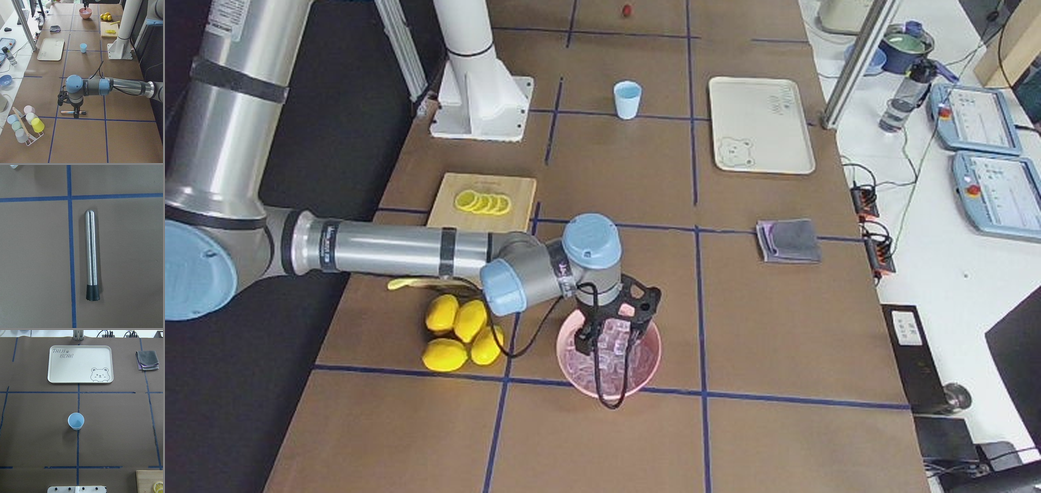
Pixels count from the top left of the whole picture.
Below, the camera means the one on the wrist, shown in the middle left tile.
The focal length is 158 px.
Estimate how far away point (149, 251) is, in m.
0.383
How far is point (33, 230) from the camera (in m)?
0.376
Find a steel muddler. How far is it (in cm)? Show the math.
Location: (91, 256)
Edges: (91, 209), (92, 300)
Size in the image = √((92 − 91)² + (300 − 209)²) = 91 px
True size ≈ 20.8 cm
Distance = focal length × true size ÷ size in the image = 158 × 20.8 ÷ 91 = 36.1 cm
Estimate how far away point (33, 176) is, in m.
0.371
